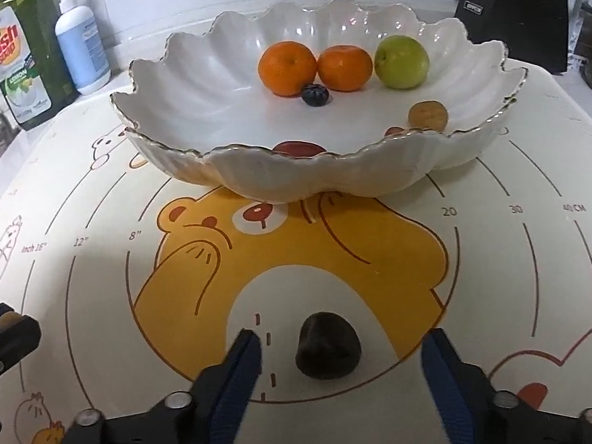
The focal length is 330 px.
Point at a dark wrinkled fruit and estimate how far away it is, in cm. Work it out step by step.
Position in the image: (328, 347)
Opposite edges: (323, 380), (336, 314)
Apparent size = sqrt((336 - 323)**2 + (380 - 314)**2) = 67 px
Actual size ~ 2.6 cm
Distance from the camera = focal length * actual size / apparent size = 330 * 2.6 / 67 = 12.8 cm
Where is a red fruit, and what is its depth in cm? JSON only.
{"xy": [301, 147], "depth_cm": 18.2}
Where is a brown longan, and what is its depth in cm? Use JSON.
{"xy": [427, 114], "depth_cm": 20.1}
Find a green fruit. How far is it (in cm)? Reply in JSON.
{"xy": [400, 60], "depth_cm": 23.3}
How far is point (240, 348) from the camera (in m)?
0.097
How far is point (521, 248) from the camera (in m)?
0.172
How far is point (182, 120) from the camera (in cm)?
21.6
